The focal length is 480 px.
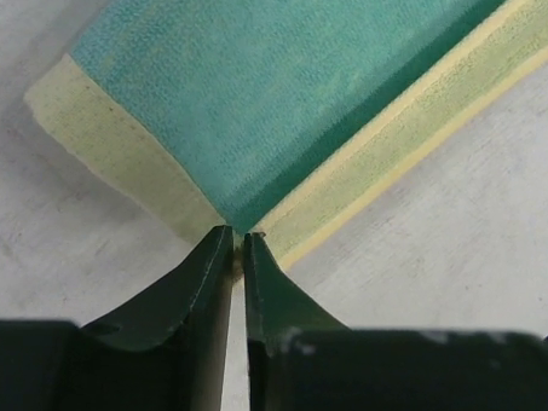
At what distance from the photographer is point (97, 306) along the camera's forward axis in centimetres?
16.8

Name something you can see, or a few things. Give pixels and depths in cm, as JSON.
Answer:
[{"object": "yellow towel", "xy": [328, 48], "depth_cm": 14.9}]

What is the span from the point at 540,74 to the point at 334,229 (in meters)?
0.108

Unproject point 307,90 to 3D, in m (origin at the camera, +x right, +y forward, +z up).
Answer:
(0.011, 0.153, 0.037)

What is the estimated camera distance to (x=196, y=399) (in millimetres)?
90

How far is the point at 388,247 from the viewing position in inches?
8.34

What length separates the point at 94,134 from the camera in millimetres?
134

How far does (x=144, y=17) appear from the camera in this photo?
0.125 meters

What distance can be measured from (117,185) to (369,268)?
119mm

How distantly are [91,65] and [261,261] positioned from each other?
71mm

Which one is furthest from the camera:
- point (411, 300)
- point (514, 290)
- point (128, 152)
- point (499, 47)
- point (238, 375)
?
point (514, 290)

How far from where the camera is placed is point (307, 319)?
81mm

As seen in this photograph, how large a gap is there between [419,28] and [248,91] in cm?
6.2

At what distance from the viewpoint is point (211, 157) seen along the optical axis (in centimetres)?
15.2

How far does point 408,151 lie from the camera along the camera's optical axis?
180 mm

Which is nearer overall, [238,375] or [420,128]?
[420,128]

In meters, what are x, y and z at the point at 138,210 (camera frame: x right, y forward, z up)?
(-0.045, 0.156, -0.002)

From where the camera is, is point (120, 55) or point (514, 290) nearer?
point (120, 55)
